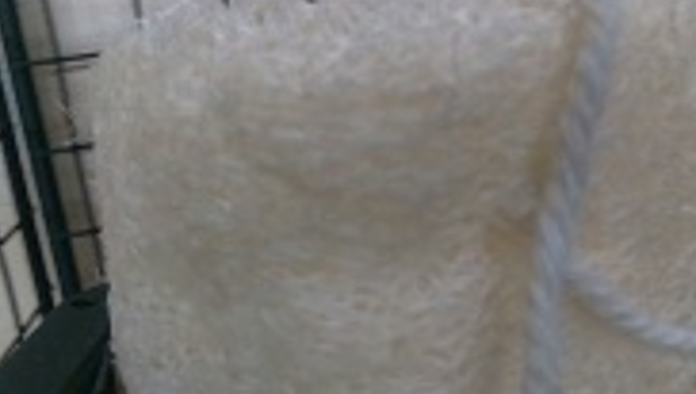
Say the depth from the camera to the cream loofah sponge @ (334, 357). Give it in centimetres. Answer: ~5.9 centimetres.
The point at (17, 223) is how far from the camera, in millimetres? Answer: ~134 millimetres.
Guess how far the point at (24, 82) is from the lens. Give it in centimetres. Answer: ~12.7 centimetres.
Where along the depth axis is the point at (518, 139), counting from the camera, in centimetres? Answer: ~5.7 centimetres.
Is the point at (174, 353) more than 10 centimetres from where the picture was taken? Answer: No.
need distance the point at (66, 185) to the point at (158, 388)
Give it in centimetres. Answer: ~7.2 centimetres.
